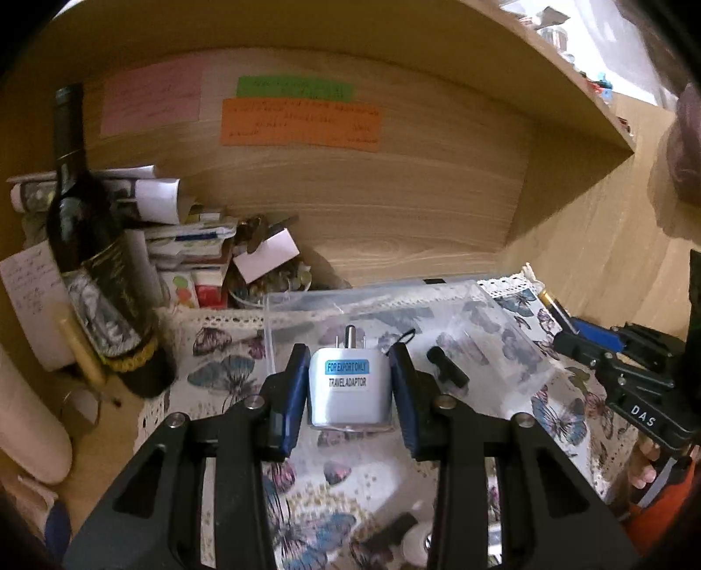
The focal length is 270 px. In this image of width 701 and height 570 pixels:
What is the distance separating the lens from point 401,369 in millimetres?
96

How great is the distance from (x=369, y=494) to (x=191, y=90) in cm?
44.9

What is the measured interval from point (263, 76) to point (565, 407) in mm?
553

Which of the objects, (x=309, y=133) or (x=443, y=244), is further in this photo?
(x=443, y=244)

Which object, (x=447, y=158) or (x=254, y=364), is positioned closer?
(x=254, y=364)

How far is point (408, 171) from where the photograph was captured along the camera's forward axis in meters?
0.363

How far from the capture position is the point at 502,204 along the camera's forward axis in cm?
44.5

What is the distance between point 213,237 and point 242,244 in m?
0.051

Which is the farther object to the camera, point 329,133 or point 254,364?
point 329,133

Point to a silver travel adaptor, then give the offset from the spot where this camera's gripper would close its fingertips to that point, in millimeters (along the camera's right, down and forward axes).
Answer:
(348,393), offset (-1, 7, -34)

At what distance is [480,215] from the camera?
1.472 ft

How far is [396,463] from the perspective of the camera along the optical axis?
0.193m

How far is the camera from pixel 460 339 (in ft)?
1.116

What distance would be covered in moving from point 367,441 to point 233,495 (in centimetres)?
19.7

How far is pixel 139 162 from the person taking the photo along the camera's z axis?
0.780 ft

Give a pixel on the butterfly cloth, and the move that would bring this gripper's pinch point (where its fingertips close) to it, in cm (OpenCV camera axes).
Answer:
[227,377], offset (-12.3, 5.9, 10.7)

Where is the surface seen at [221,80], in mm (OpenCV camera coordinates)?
(-152, -238, 220)

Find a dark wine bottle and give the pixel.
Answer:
(87, 246)

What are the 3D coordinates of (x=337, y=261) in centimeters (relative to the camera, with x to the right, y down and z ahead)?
(-2.1, -3.4, 41.5)

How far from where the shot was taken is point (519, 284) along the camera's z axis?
44.5 cm

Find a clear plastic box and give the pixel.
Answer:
(373,303)
